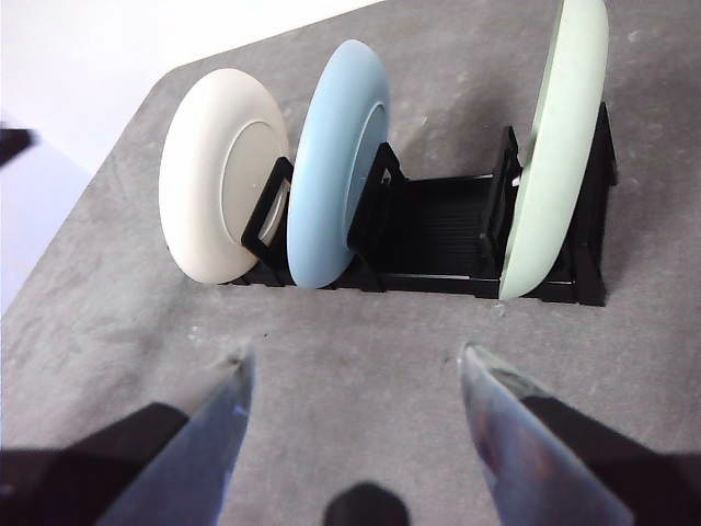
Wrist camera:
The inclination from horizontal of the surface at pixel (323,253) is 69°.
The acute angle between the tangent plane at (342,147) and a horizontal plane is 84°.
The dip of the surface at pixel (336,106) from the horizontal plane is 71°.
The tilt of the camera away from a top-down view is 44°.
